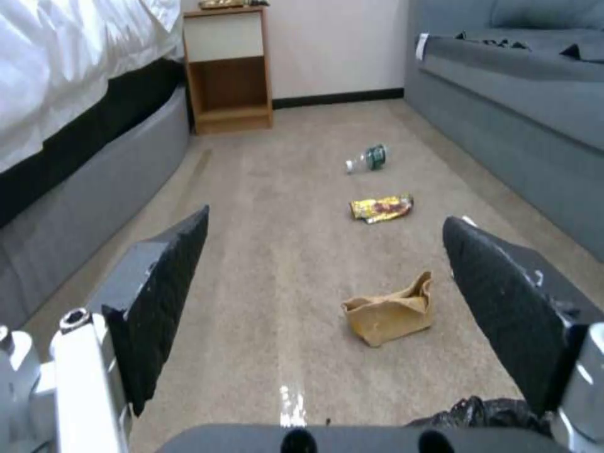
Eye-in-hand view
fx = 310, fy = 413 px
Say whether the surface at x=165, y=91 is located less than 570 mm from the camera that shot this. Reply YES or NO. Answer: NO
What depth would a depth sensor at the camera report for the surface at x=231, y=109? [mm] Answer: Estimated at 1669 mm.
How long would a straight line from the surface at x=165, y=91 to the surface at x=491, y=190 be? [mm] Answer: Close to 1311 mm.
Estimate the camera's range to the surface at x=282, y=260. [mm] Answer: The camera is 794 mm from the surface at x=282, y=260.
